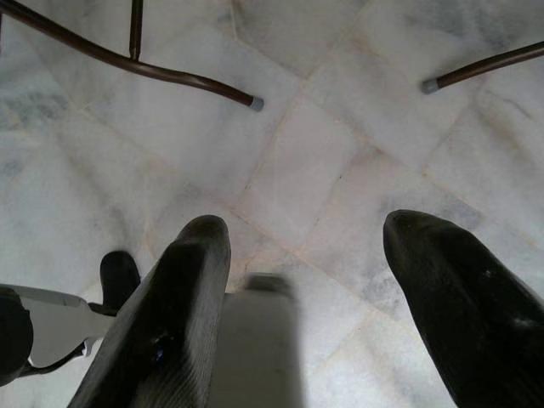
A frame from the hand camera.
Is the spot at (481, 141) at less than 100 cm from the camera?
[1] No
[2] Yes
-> 2
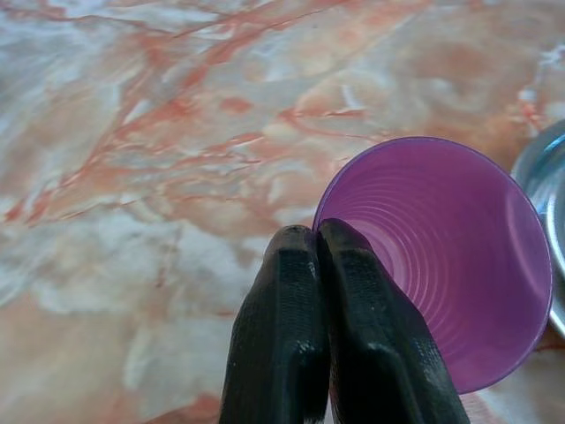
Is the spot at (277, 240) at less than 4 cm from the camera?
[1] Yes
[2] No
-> 2
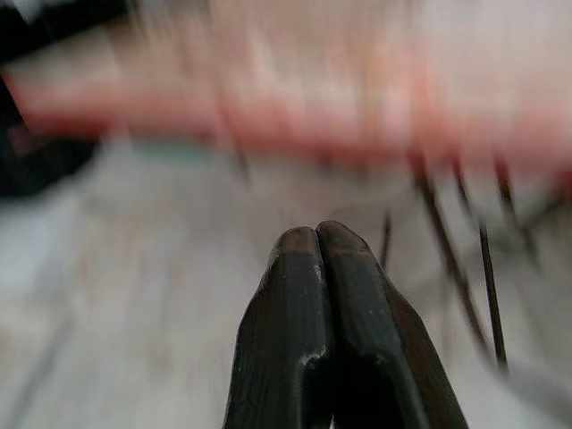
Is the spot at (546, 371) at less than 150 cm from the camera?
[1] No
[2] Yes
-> 2
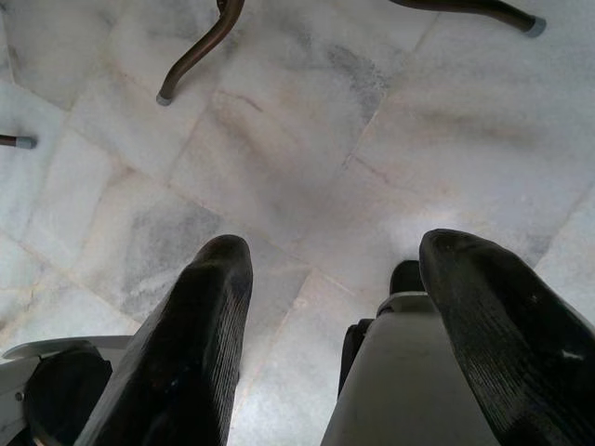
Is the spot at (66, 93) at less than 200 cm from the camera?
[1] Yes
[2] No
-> 1
